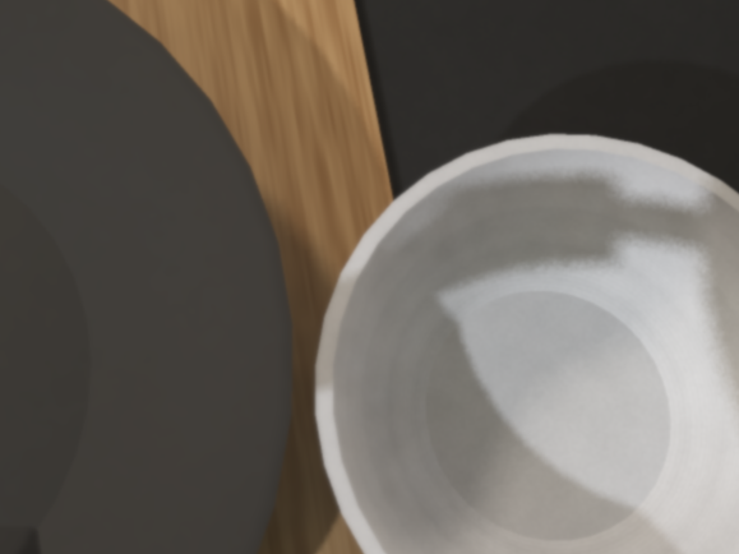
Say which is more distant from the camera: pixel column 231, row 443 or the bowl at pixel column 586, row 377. The bowl at pixel column 586, row 377
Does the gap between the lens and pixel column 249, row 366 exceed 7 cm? Yes
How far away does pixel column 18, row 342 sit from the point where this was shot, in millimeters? About 182 mm
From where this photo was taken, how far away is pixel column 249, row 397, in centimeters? About 16.7 cm
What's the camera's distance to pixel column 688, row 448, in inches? About 7.4 in
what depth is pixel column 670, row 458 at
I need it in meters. About 0.189 m
